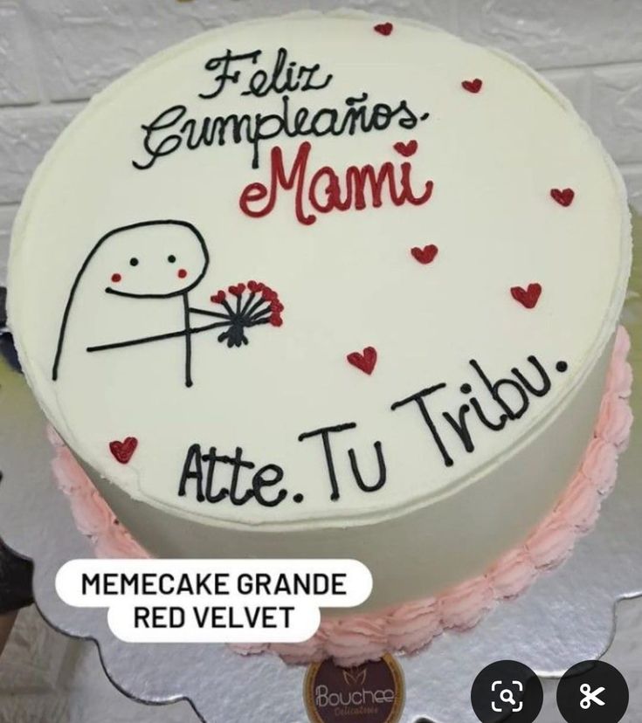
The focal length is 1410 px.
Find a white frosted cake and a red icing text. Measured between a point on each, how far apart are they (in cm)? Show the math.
White frosted cake: at (324, 297), depth ~ 55.8 cm
Red icing text: at (331, 187), depth ~ 59.1 cm
Offset in the image plane ~ 4.8 cm
Depth offset = 59.1 - 55.8 = 3.3 cm
Distance = sqrt(offset in the image plane**2 + depth offset**2) = sqrt(4.8**2 + 3.3**2) = 5.8 cm
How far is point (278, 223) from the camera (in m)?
0.584
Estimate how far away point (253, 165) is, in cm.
60.5
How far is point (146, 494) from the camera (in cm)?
53.3
